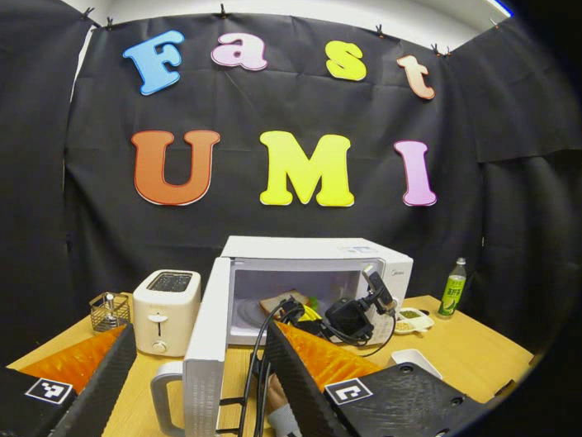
(1) Estimate how far the spot at pixel (281,187) lies from the spot at pixel (276,243) in the physical scene. A rough figure will do.
Solution: 32 cm
(2) Tell me the distance from the viewpoint to the spot at pixel (376,87). A rough figure will do.
Solution: 99 cm
(3) Which is farther out, the spot at pixel (222,63) or the spot at pixel (63,205)?
Solution: the spot at pixel (222,63)
(4) how far is the spot at pixel (106,282) from the spot at pixel (376,87) in real life
A rough figure will do.
Solution: 143 cm
(5) closest to cam between the spot at pixel (276,243) and the spot at pixel (106,282)?
Solution: the spot at pixel (276,243)
(6) What is the true 3D distance from the spot at pixel (222,63) to the spot at pixel (63,205)? A rough figure will do.
Solution: 89 cm
(7) how about the spot at pixel (281,187), is it farther than 200 cm from the camera
Yes or no?
Solution: no
